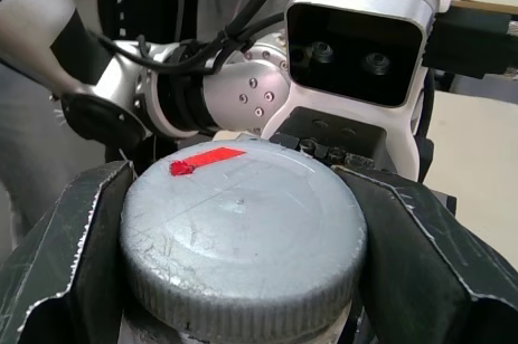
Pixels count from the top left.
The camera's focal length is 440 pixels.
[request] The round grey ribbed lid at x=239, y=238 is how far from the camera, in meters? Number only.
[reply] 0.075
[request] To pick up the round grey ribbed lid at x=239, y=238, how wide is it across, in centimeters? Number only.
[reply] 4.3
